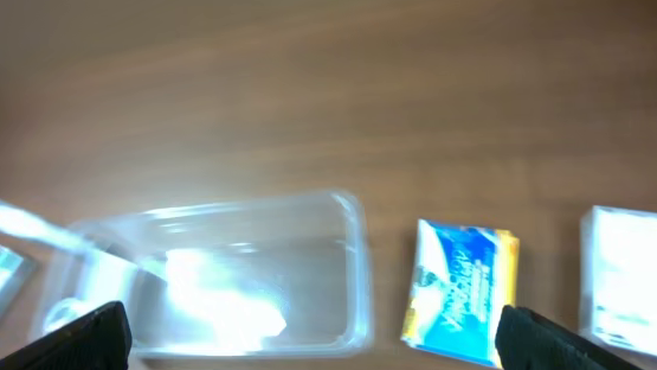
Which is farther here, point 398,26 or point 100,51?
point 100,51

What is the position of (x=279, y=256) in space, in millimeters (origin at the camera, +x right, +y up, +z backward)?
(-55, -81, -434)

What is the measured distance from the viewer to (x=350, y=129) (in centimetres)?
48.6

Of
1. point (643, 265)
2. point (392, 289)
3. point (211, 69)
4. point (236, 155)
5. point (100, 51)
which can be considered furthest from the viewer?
point (100, 51)

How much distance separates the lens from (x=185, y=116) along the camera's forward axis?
0.583m

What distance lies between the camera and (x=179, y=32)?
63.7 cm

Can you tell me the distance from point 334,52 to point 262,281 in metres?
0.334

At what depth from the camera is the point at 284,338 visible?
39.2cm

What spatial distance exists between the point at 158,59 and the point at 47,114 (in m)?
0.234

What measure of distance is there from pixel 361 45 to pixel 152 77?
36.5 cm

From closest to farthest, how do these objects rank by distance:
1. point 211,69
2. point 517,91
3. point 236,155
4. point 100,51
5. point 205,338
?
point 205,338
point 517,91
point 236,155
point 211,69
point 100,51

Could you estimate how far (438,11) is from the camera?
0.533 m

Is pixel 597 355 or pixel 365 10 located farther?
pixel 365 10

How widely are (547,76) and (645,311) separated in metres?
0.268

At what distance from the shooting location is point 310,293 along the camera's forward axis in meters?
0.406

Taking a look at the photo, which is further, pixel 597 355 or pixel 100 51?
pixel 100 51

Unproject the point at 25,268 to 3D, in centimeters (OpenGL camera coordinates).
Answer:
(-42.9, -11.8, -53.4)

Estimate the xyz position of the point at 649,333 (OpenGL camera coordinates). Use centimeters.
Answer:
(23.3, -10.8, -28.1)

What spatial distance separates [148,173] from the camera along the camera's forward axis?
550 millimetres

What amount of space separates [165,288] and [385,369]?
272mm

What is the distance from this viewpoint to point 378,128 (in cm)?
47.6

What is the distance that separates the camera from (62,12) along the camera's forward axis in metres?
0.614

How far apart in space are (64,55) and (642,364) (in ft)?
3.042
